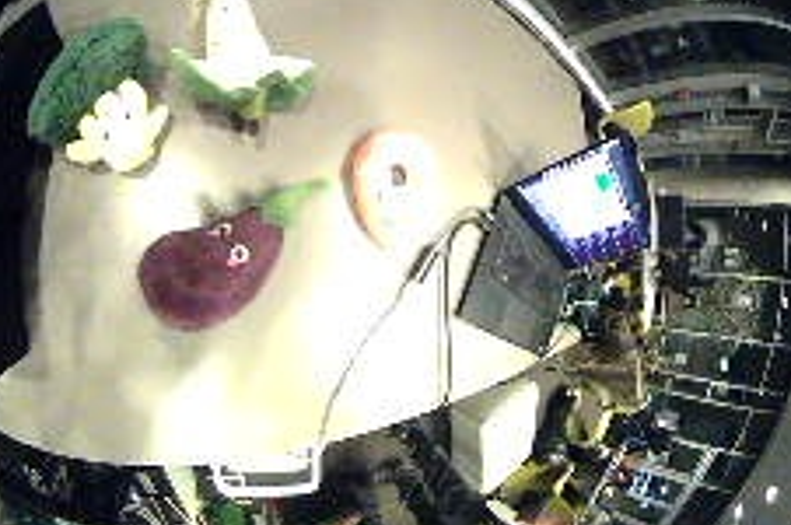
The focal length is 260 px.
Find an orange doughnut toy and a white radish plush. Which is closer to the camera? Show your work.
Orange doughnut toy: pixel (386, 201), depth ≈ 32.2 cm
White radish plush: pixel (250, 82), depth ≈ 19.5 cm
Comparison: 19.5 < 32.2
Closer: white radish plush
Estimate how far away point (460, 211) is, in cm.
42.7
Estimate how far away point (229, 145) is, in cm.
23.7
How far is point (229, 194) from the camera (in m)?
0.244
